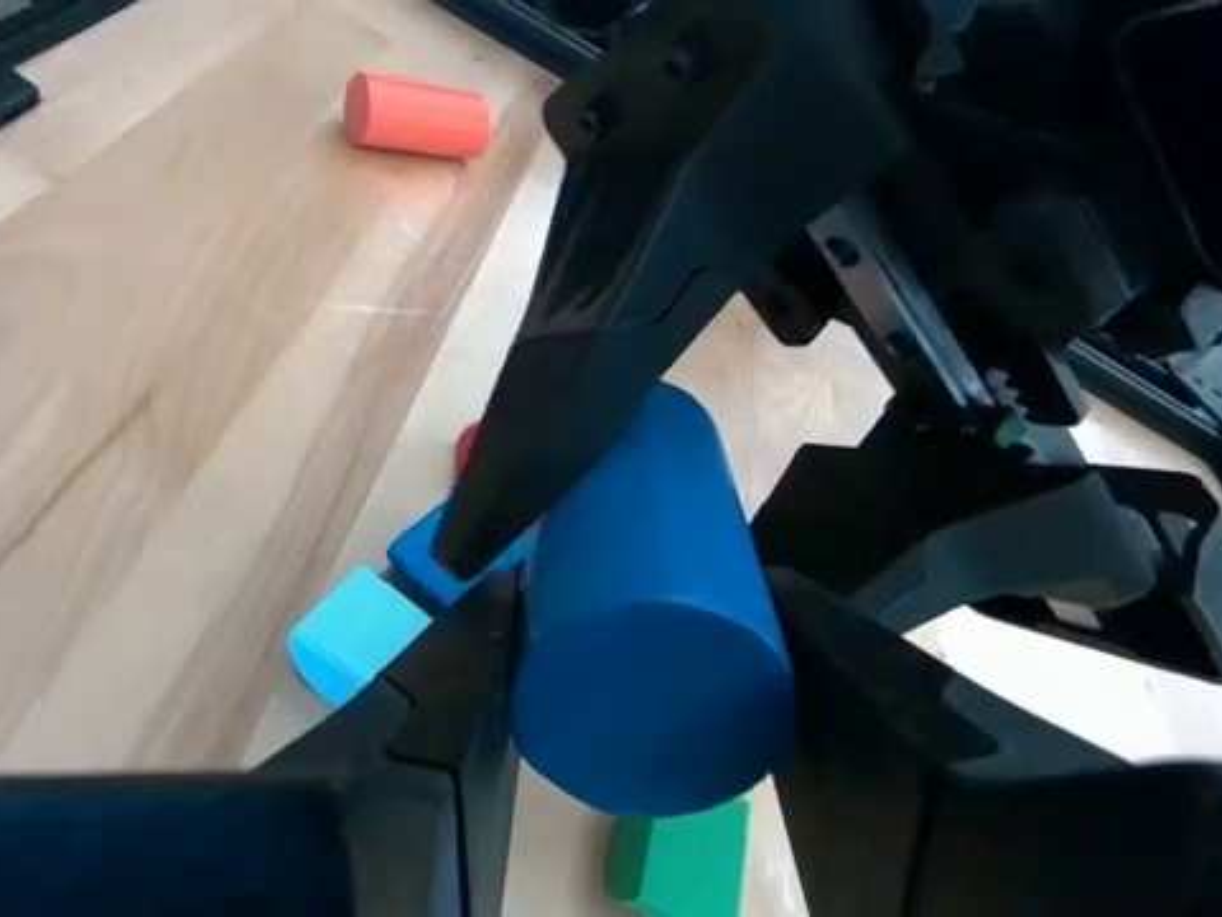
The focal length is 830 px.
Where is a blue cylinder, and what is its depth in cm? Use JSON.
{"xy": [645, 612], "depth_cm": 7.9}
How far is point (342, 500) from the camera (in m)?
0.254
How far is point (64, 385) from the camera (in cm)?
23.4
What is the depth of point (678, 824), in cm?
21.4
